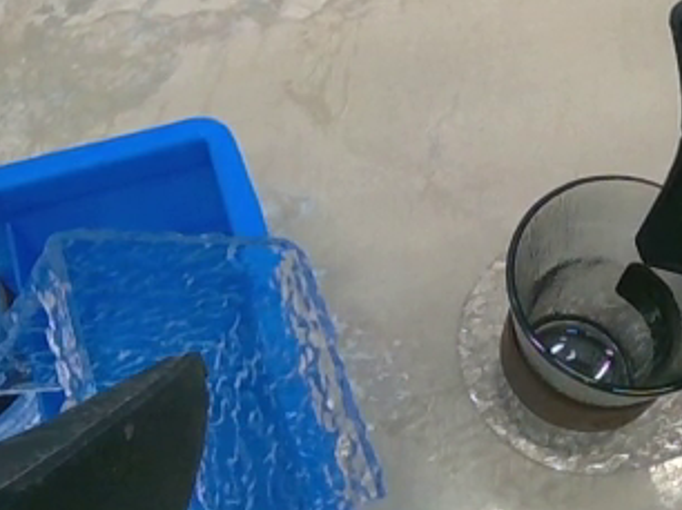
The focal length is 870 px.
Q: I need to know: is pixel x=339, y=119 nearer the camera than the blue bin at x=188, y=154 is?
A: no
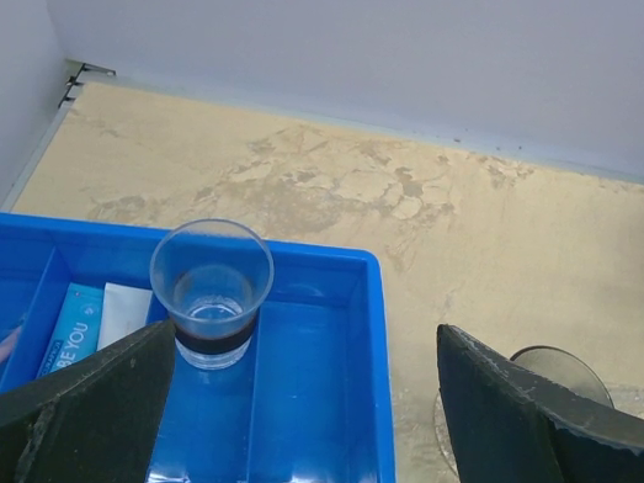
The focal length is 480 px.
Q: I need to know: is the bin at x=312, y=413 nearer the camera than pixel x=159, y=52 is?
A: yes
